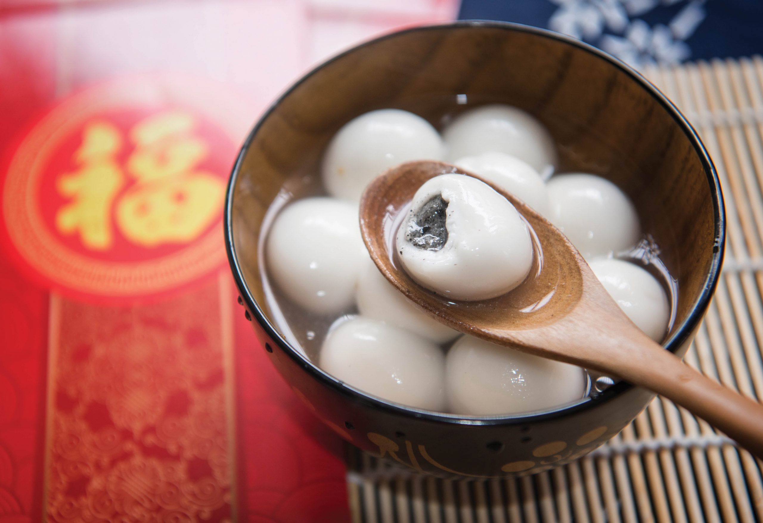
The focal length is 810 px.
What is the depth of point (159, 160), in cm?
28.6
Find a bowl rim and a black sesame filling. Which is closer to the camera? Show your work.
Bowl rim: pixel (452, 417), depth ≈ 16.7 cm
Black sesame filling: pixel (429, 225), depth ≈ 20.5 cm
Depths: 16.7 < 20.5
Answer: bowl rim
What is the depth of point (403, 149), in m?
0.24
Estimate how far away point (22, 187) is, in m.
0.28
